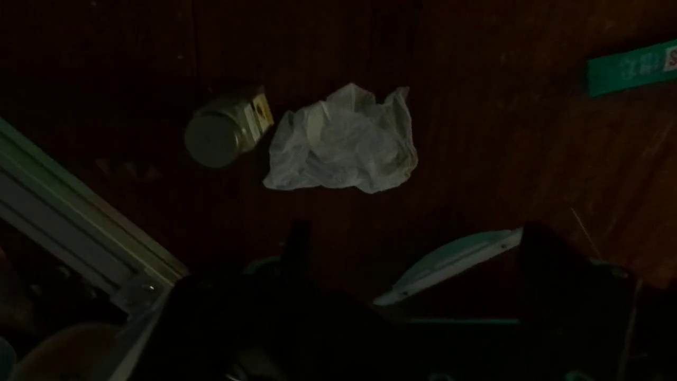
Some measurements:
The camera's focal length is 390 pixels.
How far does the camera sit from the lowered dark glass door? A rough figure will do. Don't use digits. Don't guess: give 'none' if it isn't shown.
none
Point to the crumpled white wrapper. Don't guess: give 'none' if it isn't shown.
344,142
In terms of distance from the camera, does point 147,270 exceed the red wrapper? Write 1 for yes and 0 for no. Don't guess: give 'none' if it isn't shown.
none
